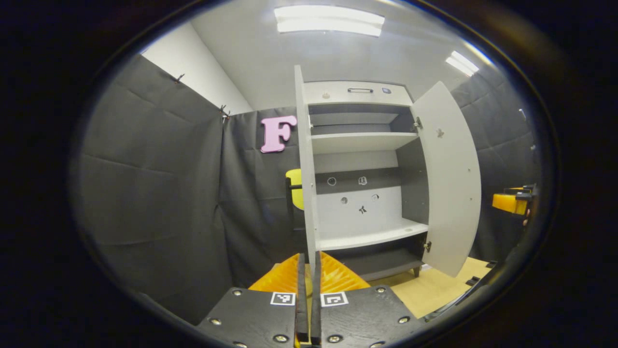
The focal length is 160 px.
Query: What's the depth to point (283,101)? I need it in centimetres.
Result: 186.8cm.
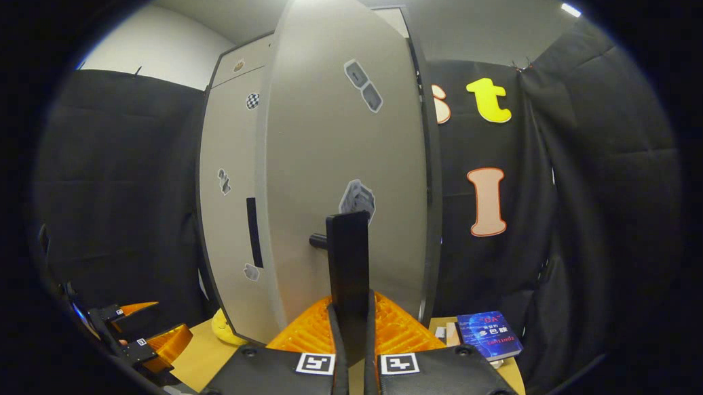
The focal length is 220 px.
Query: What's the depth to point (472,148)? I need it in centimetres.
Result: 77.8cm.
